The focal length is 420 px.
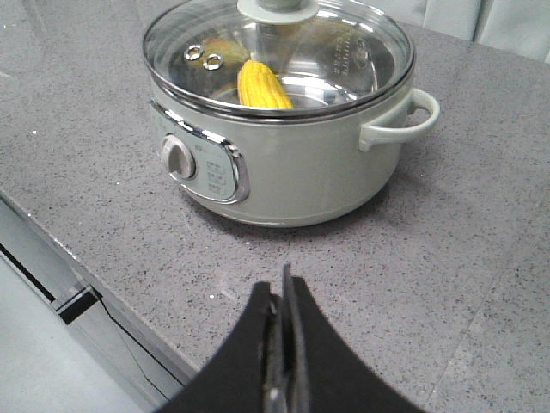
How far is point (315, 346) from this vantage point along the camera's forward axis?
0.080m

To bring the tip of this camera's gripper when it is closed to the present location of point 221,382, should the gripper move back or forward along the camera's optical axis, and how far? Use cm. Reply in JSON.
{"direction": "back", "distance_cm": 4.7}

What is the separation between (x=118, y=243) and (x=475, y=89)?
1.617 feet

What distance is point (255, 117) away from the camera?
0.306m

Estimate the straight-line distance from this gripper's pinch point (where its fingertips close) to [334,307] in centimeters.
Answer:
24.4

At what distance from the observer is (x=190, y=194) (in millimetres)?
394

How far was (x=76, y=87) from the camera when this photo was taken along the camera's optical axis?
602 mm

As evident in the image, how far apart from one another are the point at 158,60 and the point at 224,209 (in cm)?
14.3

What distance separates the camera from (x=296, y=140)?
314 mm

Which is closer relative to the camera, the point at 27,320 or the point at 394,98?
the point at 394,98

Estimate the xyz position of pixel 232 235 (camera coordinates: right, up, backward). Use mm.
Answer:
(-38, -37, -404)

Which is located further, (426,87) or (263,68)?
(426,87)

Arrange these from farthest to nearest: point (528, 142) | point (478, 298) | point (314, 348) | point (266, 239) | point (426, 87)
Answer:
point (426, 87) → point (528, 142) → point (266, 239) → point (478, 298) → point (314, 348)

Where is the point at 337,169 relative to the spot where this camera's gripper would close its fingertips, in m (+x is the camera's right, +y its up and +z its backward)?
(0.049, 0.054, -0.225)

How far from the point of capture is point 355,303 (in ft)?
1.150

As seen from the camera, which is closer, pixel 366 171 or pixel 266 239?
pixel 366 171

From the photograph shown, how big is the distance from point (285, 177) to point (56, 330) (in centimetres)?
107.7

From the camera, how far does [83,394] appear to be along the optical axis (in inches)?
40.84

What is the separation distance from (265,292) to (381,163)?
0.288 metres

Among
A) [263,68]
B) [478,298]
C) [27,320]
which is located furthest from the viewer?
[27,320]

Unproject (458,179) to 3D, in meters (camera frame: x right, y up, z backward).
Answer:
(0.198, 0.018, -0.453)

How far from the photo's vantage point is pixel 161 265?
382 mm

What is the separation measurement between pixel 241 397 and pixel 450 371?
0.296 meters

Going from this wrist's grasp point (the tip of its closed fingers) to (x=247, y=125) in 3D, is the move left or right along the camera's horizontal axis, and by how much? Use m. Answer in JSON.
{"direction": "left", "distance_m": 0.021}

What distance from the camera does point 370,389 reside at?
2.61 inches

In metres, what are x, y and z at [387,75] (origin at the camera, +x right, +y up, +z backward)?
(0.101, 0.106, -0.373)

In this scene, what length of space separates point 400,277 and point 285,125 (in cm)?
17.0
